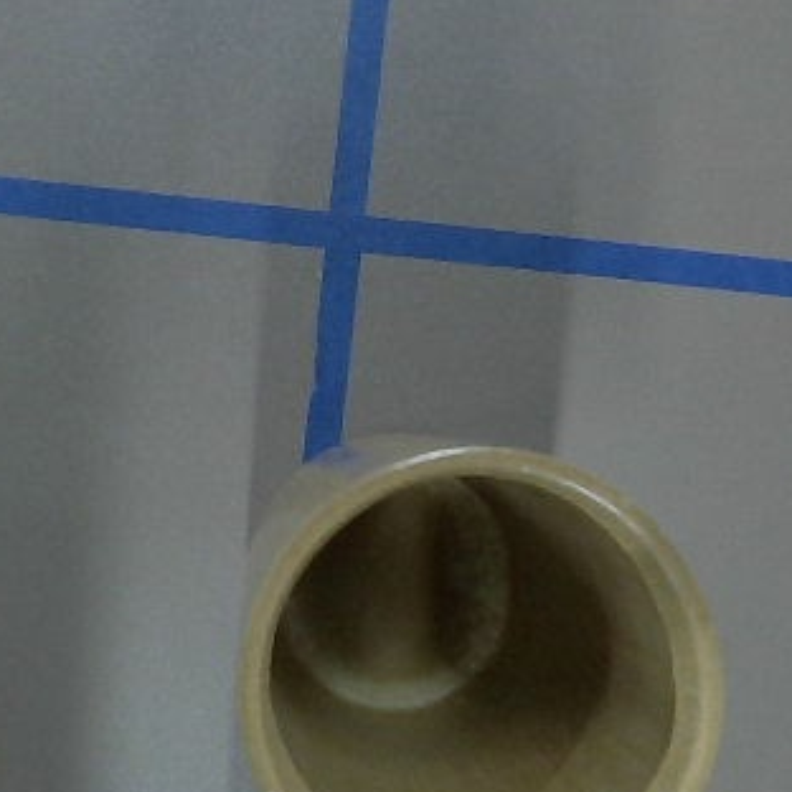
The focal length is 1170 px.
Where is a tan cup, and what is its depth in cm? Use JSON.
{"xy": [486, 691], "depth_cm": 30.2}
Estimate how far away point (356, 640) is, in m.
0.32
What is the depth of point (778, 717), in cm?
33.1
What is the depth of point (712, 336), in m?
0.33
